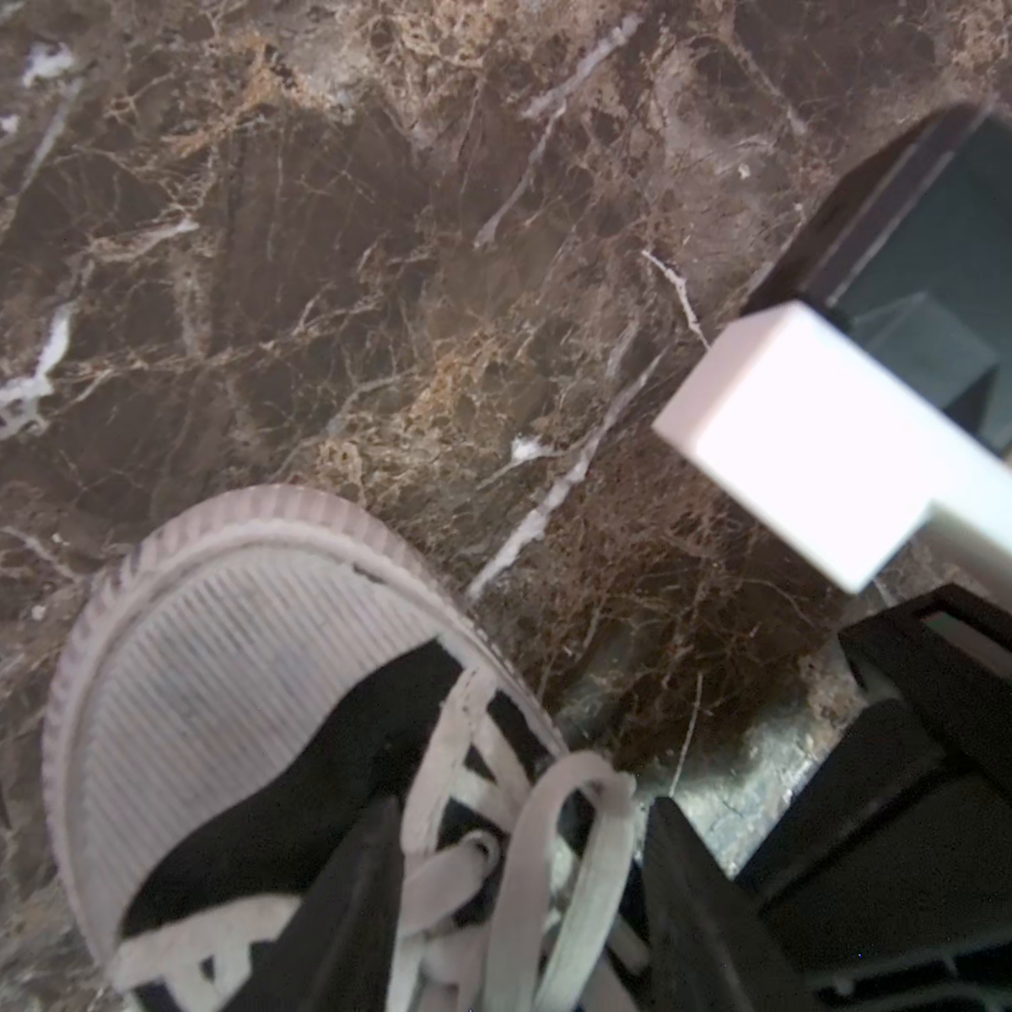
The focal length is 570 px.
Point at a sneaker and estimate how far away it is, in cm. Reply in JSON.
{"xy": [280, 683], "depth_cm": 10.3}
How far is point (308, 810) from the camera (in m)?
0.105
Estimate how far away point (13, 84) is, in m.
0.135
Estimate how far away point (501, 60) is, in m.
0.157
